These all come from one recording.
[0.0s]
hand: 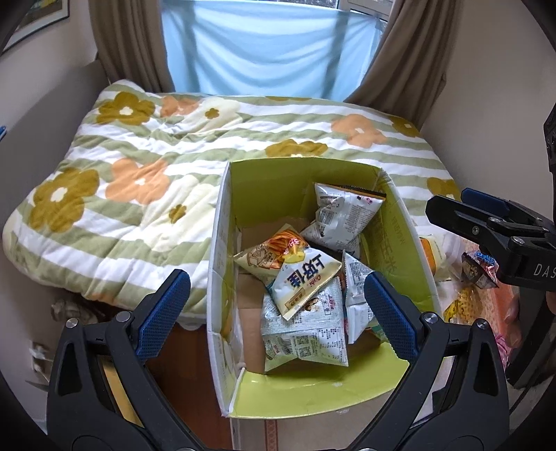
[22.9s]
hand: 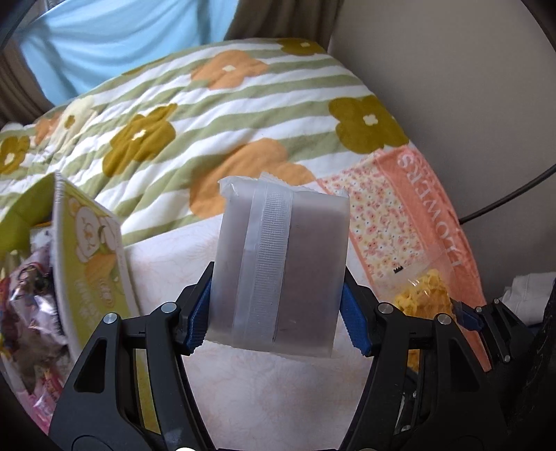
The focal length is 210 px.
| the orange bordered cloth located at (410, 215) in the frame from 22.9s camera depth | 27 cm |
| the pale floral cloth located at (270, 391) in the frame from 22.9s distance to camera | 16 cm |
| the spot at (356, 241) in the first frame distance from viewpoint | 32 cm |
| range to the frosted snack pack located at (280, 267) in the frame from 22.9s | 9 cm |
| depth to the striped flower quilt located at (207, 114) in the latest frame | 54 cm |
